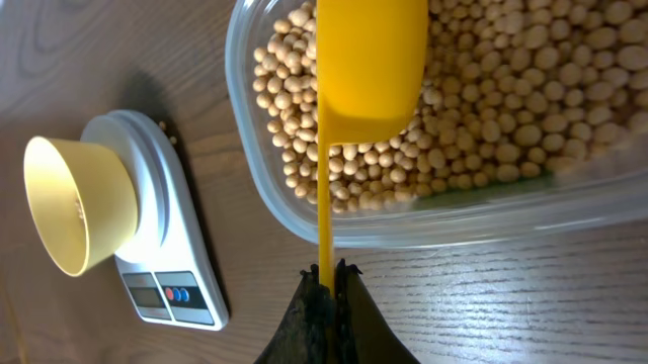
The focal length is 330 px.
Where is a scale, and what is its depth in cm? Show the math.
Location: (165, 269)
Endpoints: (115, 110), (184, 326)
Size in the image = √((184 − 115)² + (326 − 110)²) = 227 px
True size ≈ 21.6 cm
Depth = focal length × true size / size in the image = 330 × 21.6 / 227 = 31.4 cm
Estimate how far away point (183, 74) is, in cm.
27.7
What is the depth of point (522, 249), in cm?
15.9
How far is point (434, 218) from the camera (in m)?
0.111
